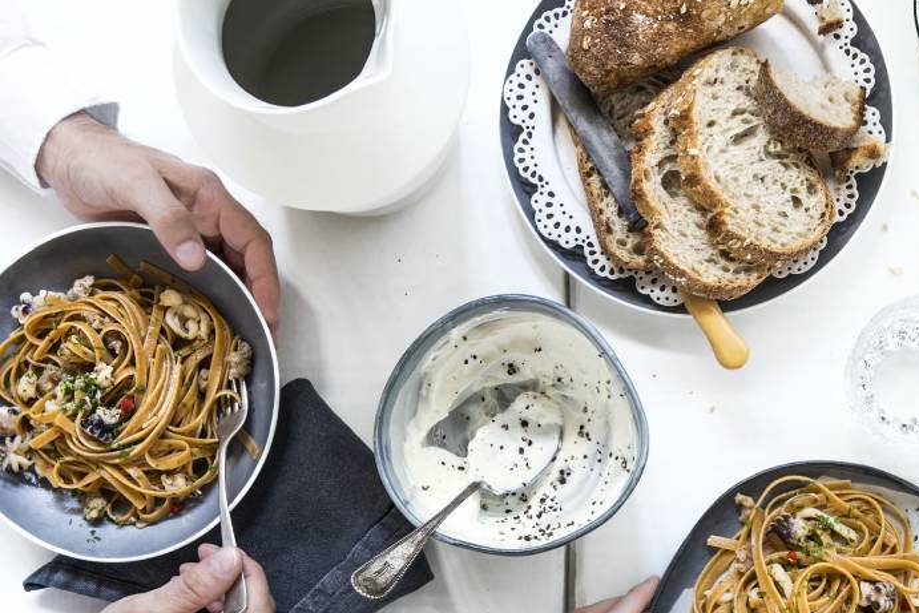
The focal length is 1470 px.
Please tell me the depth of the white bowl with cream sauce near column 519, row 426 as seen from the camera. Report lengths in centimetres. About 97.7 cm from the camera.
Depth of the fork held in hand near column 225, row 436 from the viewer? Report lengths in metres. It's roughly 0.965 m from the lens.
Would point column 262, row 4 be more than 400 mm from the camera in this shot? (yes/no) yes
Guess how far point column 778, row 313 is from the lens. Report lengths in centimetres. It's about 101.5 cm away.
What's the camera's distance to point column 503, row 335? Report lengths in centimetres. I'd estimate 96.4 cm.
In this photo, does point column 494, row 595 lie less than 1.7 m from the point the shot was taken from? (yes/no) yes
